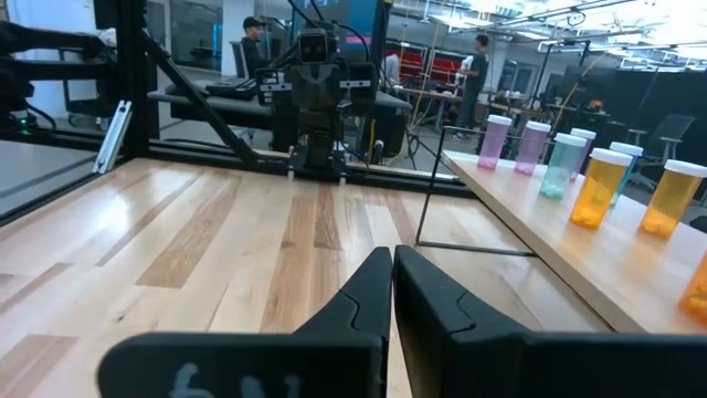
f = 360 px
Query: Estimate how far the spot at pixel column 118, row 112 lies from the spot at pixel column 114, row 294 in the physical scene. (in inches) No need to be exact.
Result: Around 18 inches, point to point.
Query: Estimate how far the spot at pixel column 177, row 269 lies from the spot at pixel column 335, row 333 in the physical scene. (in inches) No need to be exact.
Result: Around 16 inches, point to point.
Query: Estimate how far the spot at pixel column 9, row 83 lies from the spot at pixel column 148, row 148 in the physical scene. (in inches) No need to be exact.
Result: Around 10 inches, point to point.
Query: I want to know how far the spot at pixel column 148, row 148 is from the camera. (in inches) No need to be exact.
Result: I'd say 28 inches.
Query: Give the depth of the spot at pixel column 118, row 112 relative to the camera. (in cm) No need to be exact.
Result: I'd estimate 65 centimeters.
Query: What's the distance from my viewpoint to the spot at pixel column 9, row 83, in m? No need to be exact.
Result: Somewhere near 0.66 meters.
